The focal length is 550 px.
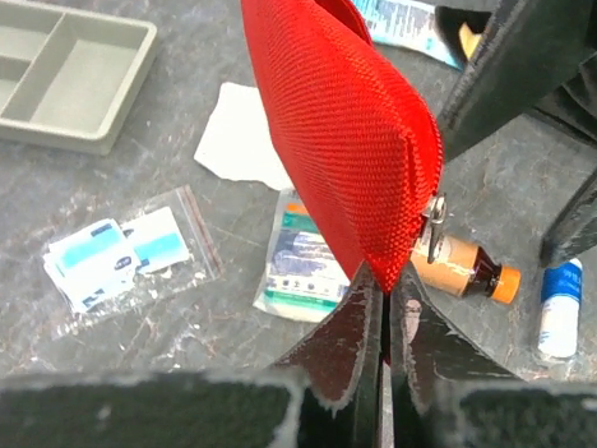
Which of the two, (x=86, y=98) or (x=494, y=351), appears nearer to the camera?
(x=494, y=351)

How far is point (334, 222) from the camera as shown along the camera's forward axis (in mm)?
131

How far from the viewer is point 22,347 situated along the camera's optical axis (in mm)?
438

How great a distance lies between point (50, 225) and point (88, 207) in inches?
1.22

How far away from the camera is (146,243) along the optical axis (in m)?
0.47

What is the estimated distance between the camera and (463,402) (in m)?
0.03

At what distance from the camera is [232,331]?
0.44 meters

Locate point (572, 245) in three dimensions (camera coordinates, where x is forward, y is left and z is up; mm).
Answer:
(131, -69, -6)

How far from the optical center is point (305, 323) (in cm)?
44.0

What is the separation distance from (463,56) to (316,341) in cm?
54.2

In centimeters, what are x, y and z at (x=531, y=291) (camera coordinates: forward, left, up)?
(44.7, -19.9, -5.8)

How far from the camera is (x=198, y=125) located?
0.54m

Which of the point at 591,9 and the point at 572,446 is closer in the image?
the point at 572,446

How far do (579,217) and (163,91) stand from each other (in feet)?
1.61

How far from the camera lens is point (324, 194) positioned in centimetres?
12.9

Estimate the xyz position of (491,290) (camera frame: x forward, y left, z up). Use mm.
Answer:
(423, -154, -53)

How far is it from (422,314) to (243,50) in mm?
527

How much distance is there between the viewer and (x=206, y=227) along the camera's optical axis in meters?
0.48

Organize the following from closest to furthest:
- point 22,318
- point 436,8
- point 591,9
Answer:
point 591,9 → point 22,318 → point 436,8

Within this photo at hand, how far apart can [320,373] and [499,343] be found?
0.39 m

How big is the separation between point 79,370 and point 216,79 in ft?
0.95

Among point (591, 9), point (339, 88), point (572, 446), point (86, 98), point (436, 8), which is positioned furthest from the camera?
point (436, 8)
